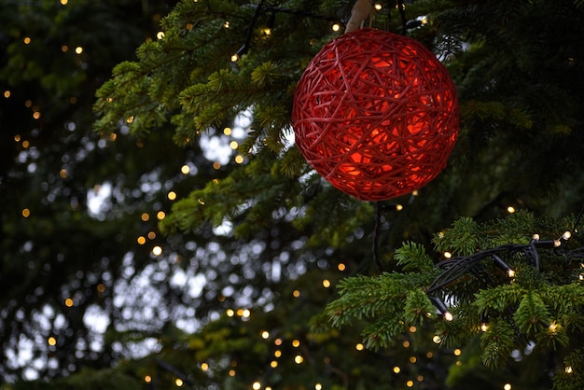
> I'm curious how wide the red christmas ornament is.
~0.24m
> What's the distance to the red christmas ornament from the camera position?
~1.47m
